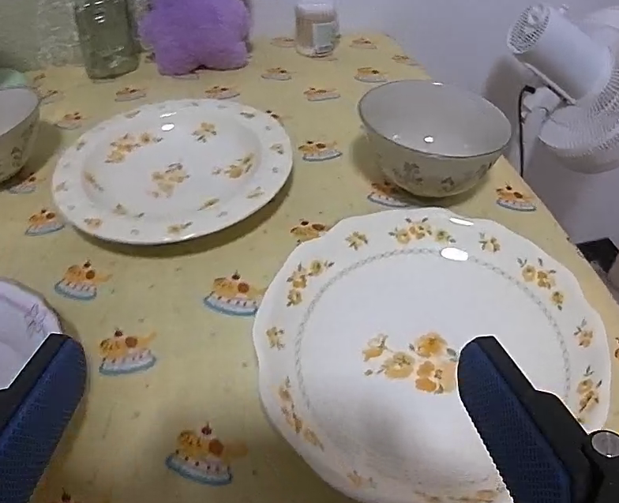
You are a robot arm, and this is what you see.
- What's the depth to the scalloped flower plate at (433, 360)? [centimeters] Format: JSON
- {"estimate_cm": 28.5}
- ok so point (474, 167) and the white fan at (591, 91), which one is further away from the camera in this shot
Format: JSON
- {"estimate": "white fan at (591, 91)"}
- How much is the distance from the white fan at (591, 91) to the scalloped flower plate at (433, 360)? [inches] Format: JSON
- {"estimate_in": 22.7}
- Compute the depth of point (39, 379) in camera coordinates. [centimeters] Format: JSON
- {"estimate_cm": 8.6}
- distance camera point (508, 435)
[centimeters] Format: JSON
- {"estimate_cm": 8.9}
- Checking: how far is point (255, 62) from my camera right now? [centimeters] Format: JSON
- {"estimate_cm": 60.2}
